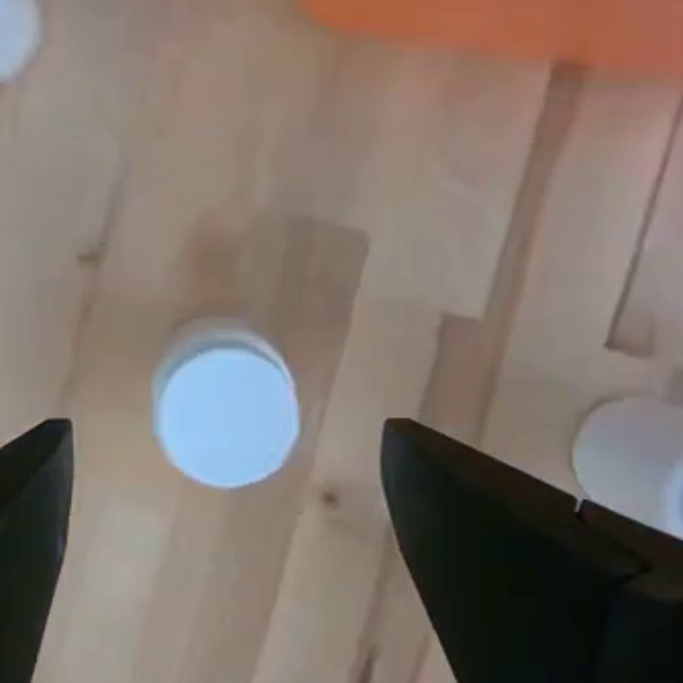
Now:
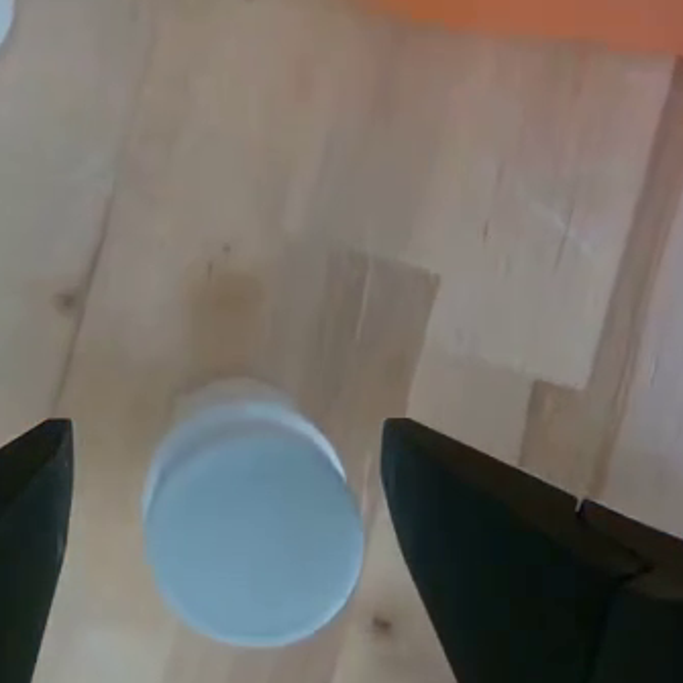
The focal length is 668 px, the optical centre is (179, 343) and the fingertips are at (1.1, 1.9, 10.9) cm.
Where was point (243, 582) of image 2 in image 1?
[226, 444]
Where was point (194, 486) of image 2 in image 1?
[187, 391]
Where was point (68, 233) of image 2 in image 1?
[87, 205]
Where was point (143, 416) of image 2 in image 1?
[148, 343]
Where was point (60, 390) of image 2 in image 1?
[83, 326]
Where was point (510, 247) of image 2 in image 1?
[426, 211]
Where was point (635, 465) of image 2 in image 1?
[518, 375]
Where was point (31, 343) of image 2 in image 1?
[61, 291]
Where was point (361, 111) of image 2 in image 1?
[311, 106]
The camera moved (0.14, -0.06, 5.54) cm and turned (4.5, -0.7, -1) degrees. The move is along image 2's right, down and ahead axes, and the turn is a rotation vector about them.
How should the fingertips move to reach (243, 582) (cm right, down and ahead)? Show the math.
Match in image 1: (226, 444)
Lens distortion: small
Corrected for the turn = (226, 444) rotated by (-4.5, 0.7, 1) degrees = (233, 499)
Disparity in y = 499 - 582 = -83 px
Pixels from centre = 499 - 343 = 156 px
Depth = (focal length * move down - pixels from centre * move ahead) / disparity = (668 * (-0.06) - 156 * 5.54) / (-83) = (-40.08 - 864.24) / (-83) = -904.32 / (-83) = 10.9 cm
Right of the camera = (x - centre x) * depth / focal length = (243 - 179) * 10.9 / 668 = 1.0 cm
Down from the camera = (y - centre y) * depth / focal length = (582 - 343) * 10.9 / 668 = 3.9 cm
From the fingertips = (right, down, depth) - fingertips = (1.0, 3.9, 10.9) - (1.1, 1.9, 10.9) = (-0.1, 2.0, 0.0) cm
Between the fingers? no
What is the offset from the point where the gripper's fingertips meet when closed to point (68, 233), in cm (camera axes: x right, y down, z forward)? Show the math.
Match in image 1: (87, 205)
Lens distortion: small
Corrected for the turn = (87, 205) rotated by (-4.5, 0.7, 1) degrees = (98, 258)
Disparity in x = 98 - 68 = 30 px
Pixels from centre = 98 - 179 = -81 px
Depth = (focal length * move right - pixels from centre * move ahead) / disparity = (668 * 0.14 - (-81) * 5.54) / 30 = (93.52 - (-448.74)) / 30 = 542.26 / 30 = 18.1 cm
Right of the camera = (x - centre x) * depth / focal length = (68 - 179) * 18.1 / 668 = -3.0 cm
Down from the camera = (y - centre y) * depth / focal length = (233 - 343) * 18.1 / 668 = -3.0 cm
From the fingertips = (right, down, depth) - fingertips = (-3.0, -3.0, 18.1) - (1.1, 1.9, 10.9) = (-4.1, -4.9, 7.2) cm
Between the fingers? no
